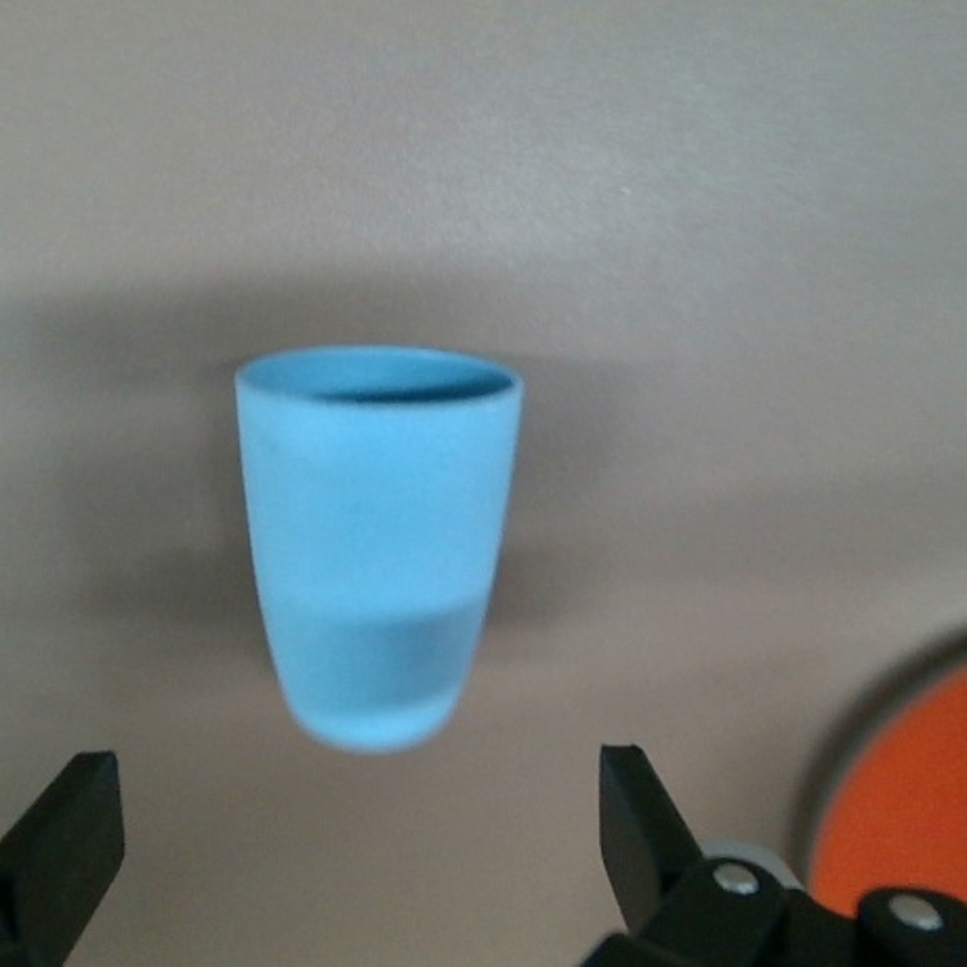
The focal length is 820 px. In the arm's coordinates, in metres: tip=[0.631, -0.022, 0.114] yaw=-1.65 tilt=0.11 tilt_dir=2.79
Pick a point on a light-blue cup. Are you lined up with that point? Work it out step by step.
Light-blue cup: at (373, 549)
Where the gripper would land: (379, 638)
Error right in the image ≈ -0.001 m
Error up in the image ≈ 0.026 m
Image right, in the arm's axes = (cos(yaw), sin(yaw)) = (cos(-1.65), sin(-1.65)) = (-0.079, -0.997)
Image up, in the arm's axes = (-sin(yaw), cos(yaw)) = (0.997, -0.079)
Move = error right × image right + error up × image up = -0.001 × (-0.079, -0.997) + 0.026 × (0.997, -0.079) = (0.026, -0.001) m
New position = tip + move = (0.631, -0.022) + (0.026, -0.001) = (0.657, -0.023) m
Length of the move = √(0.026² + (-0.001)²) = 0.026 m
Lined up (within 0.02 m)? 0.026 ≥ 0.02, so no
